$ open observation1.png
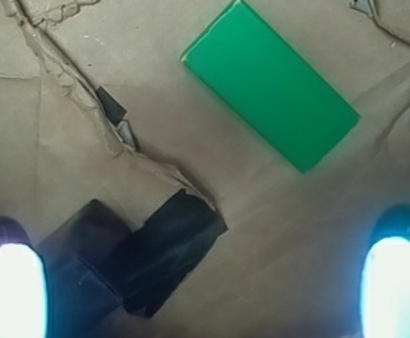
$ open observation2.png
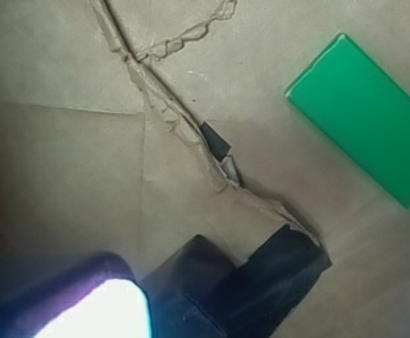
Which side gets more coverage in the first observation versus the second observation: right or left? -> right
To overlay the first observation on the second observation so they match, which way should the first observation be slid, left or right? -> right
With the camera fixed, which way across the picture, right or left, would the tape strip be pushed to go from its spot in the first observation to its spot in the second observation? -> right
